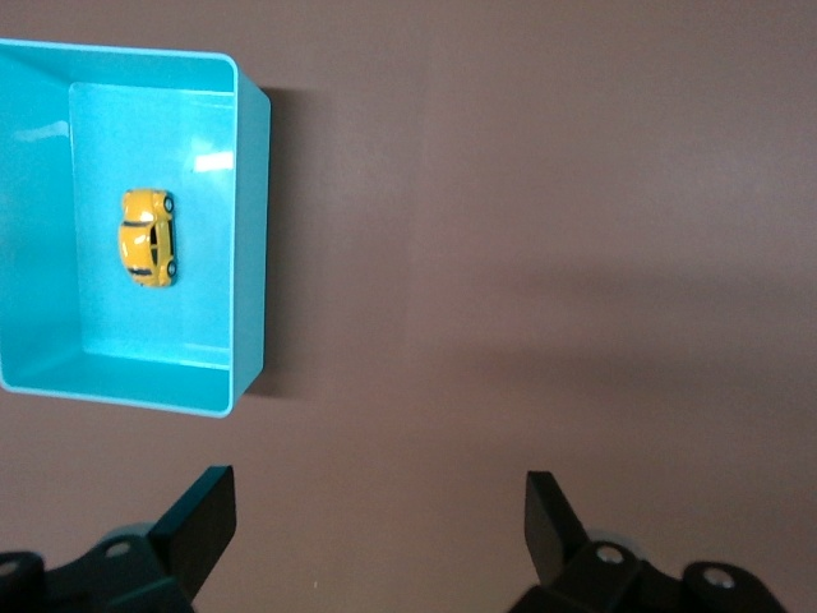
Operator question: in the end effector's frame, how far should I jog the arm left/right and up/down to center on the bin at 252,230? Left by 14.8 centimeters and up by 11.4 centimeters
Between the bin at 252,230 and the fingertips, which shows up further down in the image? The fingertips
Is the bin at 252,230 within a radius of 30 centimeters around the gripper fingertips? No
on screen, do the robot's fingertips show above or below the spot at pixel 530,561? Above
